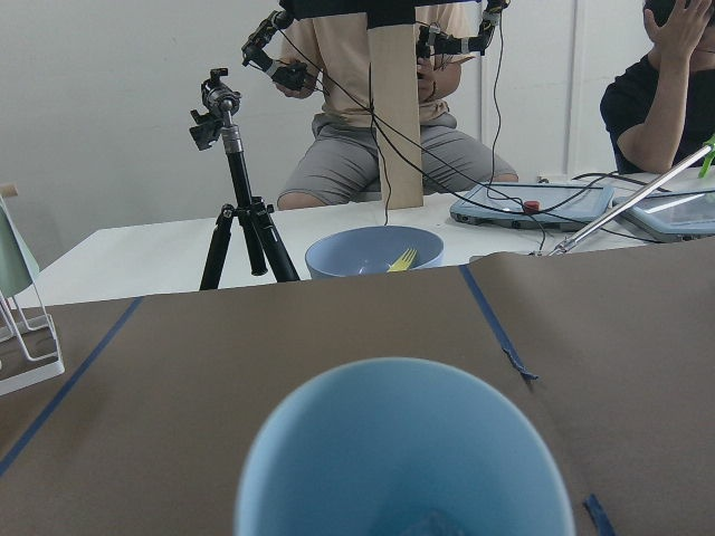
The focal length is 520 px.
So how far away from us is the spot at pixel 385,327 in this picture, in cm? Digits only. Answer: 51.8
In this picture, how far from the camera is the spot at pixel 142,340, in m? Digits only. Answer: 0.546
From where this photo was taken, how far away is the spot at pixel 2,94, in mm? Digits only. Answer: 2229
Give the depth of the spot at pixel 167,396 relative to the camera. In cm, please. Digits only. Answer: 44.8
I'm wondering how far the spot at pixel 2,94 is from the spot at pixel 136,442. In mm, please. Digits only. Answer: 2453
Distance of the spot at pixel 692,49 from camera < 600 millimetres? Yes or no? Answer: No.
